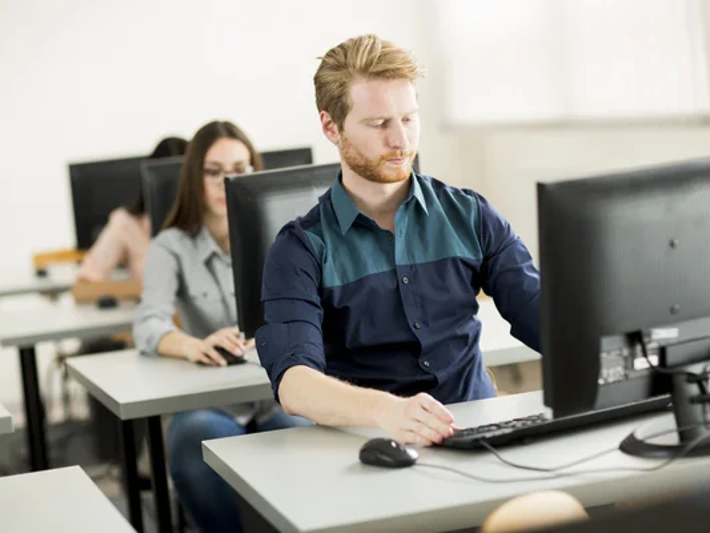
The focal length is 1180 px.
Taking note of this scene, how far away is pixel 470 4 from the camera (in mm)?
6108

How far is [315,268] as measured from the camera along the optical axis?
85.8 inches

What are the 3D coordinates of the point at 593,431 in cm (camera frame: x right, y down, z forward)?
(38, 26, 187)

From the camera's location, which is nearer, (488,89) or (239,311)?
(239,311)

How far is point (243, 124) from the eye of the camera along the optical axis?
6302mm

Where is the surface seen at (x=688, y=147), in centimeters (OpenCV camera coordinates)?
(129, -46, 459)

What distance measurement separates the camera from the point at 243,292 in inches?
99.6

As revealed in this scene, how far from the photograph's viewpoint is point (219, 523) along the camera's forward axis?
267 centimetres

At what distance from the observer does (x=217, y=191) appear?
314 cm

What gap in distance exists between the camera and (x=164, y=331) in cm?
297

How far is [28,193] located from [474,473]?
15.2 feet

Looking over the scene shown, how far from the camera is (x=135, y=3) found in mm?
6088

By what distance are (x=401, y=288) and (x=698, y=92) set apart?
2681mm

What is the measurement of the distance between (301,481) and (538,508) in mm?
354

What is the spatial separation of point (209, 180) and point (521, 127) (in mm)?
2944

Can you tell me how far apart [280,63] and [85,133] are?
1112 mm

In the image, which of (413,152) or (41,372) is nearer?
(413,152)

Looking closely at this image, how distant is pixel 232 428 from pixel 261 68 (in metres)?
3.82

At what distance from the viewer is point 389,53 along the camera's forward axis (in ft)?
7.13

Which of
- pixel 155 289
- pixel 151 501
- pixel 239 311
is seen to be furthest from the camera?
pixel 151 501

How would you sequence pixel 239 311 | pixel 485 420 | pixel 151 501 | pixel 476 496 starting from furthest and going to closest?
pixel 151 501
pixel 239 311
pixel 485 420
pixel 476 496

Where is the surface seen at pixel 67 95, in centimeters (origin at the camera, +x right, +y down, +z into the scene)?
(-145, -86, 597)
